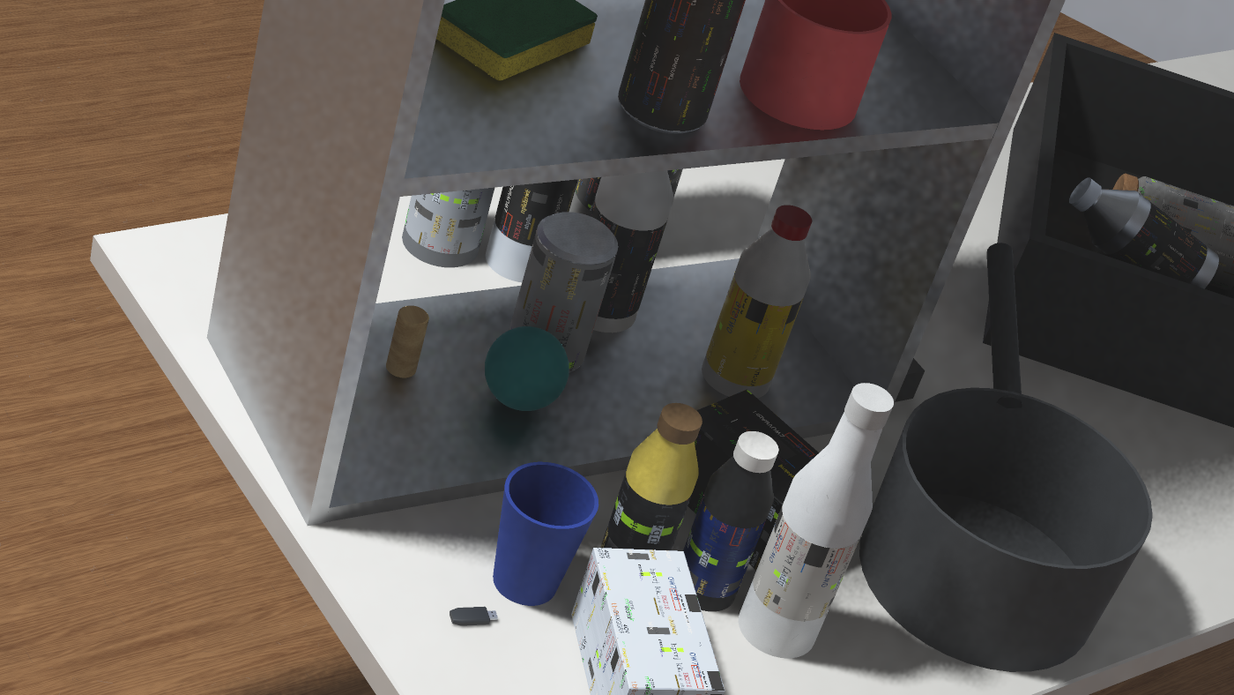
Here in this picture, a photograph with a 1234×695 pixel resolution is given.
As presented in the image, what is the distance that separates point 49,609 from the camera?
7.760 ft

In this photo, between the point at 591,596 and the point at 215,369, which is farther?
the point at 215,369

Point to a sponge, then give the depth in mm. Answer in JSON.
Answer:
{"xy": [514, 32], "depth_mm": 1568}

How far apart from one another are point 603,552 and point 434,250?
0.420 m

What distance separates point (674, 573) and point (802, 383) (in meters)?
0.350

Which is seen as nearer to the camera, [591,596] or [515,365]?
[591,596]

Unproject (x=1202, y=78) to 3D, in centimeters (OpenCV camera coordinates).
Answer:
(66.9, -30.8, 253.6)

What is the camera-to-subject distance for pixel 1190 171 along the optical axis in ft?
7.560

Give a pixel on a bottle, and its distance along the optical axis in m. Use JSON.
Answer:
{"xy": [731, 521], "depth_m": 1.600}

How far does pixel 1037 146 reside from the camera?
2094mm

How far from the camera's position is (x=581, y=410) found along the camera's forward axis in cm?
177.8

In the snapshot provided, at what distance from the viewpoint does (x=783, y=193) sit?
1949 mm

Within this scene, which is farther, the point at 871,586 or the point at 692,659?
the point at 871,586

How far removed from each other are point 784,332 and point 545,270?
8.25 inches

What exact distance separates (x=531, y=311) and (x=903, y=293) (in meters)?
0.307

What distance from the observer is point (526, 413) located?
175.9 centimetres

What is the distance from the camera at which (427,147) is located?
147.6 cm

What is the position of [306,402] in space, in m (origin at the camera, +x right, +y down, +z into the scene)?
(-0.223, 0.040, 1.594)

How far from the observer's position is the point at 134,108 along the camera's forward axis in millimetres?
3113
